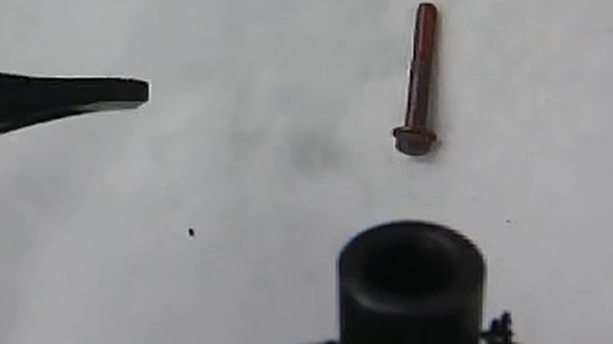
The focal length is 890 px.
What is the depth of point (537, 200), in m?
0.397
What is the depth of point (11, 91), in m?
0.266
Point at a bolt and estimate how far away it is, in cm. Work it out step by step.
Location: (418, 76)
Endpoints: (415, 156), (417, 6)
Size in pixels = √((417 − 415)² + (156 − 6)²) = 150 px
Actual size ≈ 7.6 cm
Depth = focal length × actual size / size in pixels = 890 × 7.6 / 150 = 45.1 cm
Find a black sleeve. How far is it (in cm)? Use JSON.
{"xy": [410, 281], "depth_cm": 11.1}
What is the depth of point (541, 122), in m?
0.405
